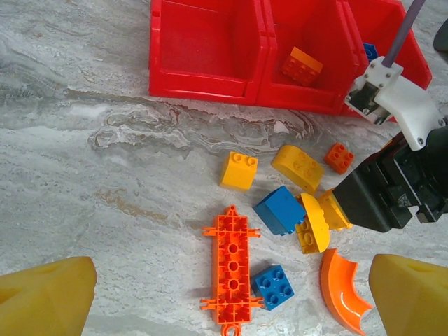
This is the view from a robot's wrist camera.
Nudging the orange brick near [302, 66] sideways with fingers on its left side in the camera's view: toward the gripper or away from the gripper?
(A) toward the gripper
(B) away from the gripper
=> B
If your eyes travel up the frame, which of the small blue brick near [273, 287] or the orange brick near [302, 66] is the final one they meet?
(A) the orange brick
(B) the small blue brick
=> A
